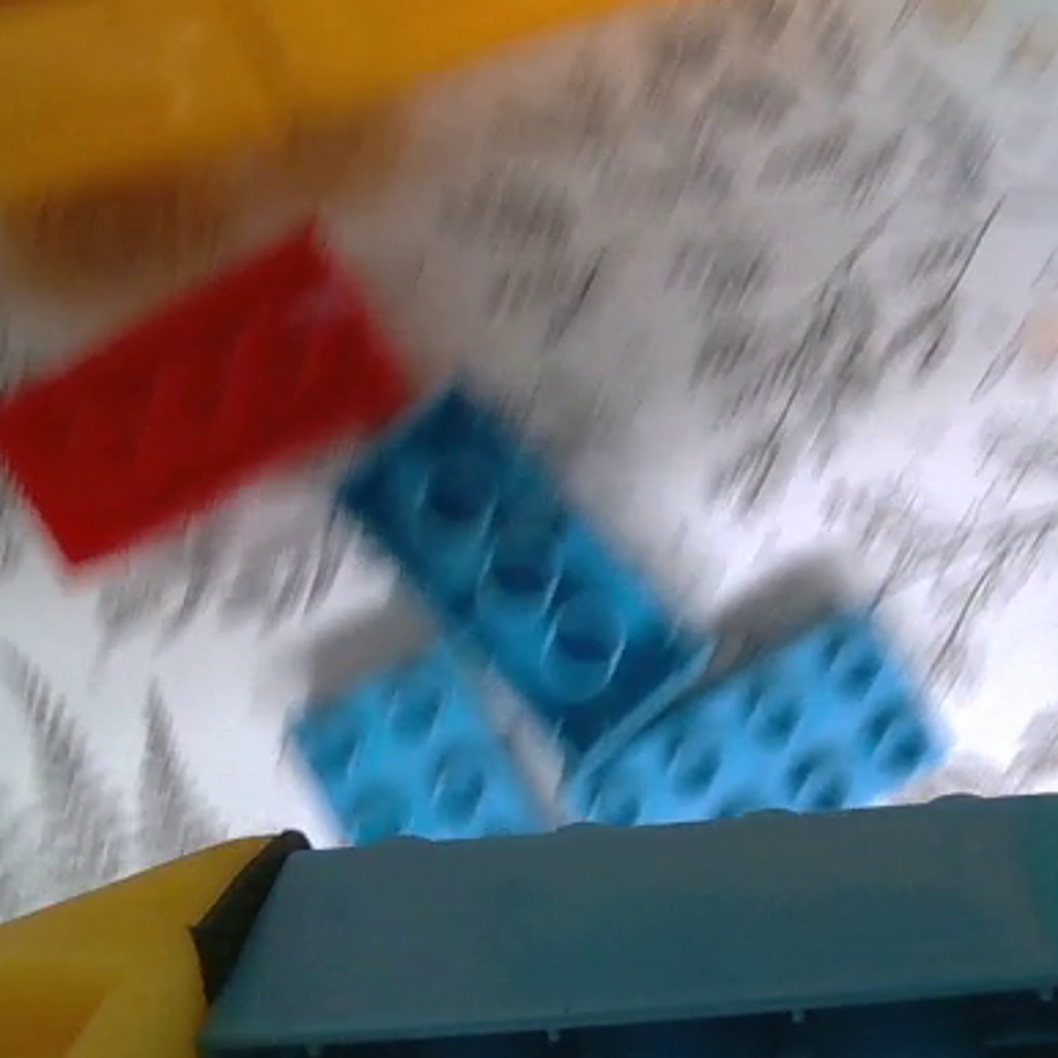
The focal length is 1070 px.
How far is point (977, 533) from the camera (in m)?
0.205
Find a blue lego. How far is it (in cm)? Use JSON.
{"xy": [889, 988], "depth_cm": 6.5}
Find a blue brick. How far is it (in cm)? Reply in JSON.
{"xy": [409, 757], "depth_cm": 18.4}
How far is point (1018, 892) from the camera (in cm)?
7.2
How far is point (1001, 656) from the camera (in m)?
0.207
